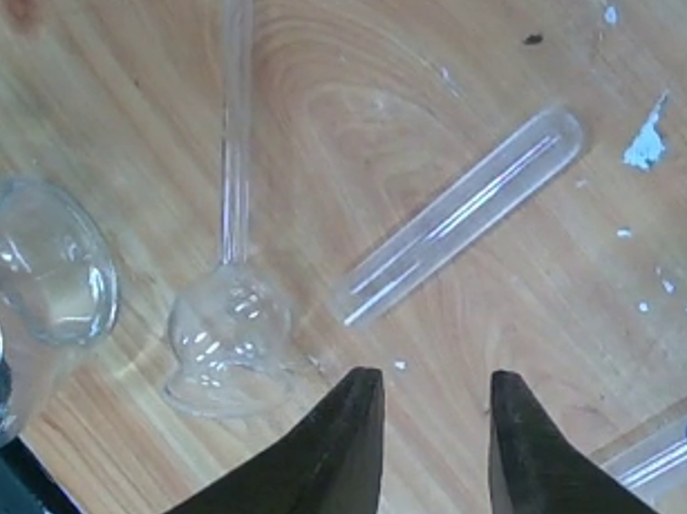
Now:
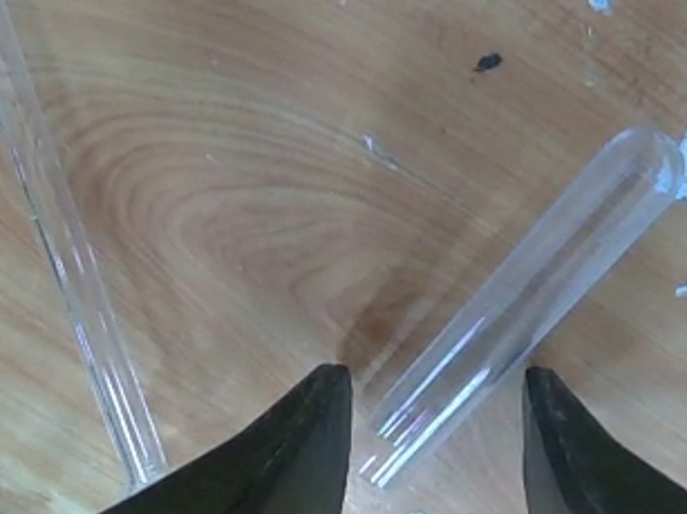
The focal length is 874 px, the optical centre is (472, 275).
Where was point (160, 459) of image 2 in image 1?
[241, 270]
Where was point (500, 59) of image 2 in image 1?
[541, 39]
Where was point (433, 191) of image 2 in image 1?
[476, 118]
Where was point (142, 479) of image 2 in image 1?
[222, 281]
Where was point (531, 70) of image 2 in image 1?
[558, 51]
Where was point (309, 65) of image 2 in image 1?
[423, 14]
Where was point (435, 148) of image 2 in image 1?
[485, 89]
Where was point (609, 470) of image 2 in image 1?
on the gripper
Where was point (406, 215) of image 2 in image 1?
[454, 130]
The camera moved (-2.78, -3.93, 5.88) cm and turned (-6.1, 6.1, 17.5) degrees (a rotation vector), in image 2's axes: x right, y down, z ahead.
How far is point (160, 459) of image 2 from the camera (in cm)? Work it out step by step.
In image 1: (241, 270)
Lens distortion: small
Without the rotation = (241, 270) rotated by (6.1, -6.1, -17.5) degrees = (134, 263)
Parallax in y = 263 - 459 = -196 px
Pixels from centre = 263 - 275 = -12 px
Depth = (focal length × move down - pixels from centre × move ahead) / parallax = (874 × (-3.93) - (-12) × 5.88) / (-196) = (-3434.82 - (-70.56)) / (-196) = -3364.26 / (-196) = 17.2 cm
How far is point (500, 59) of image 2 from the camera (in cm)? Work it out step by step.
In image 1: (541, 39)
Lens distortion: small
Without the rotation = (541, 39) rotated by (6.1, -6.1, -17.5) degrees = (359, -59)
Parallax in x = 359 - 500 = -141 px
Pixels from centre = 359 - 472 = -113 px
Depth = (focal length × move right - pixels from centre × move ahead) / parallax = (874 × (-2.78) - (-113) × 5.88) / (-141) = (-2429.72 - (-664.44)) / (-141) = -1765.28 / (-141) = 12.5 cm
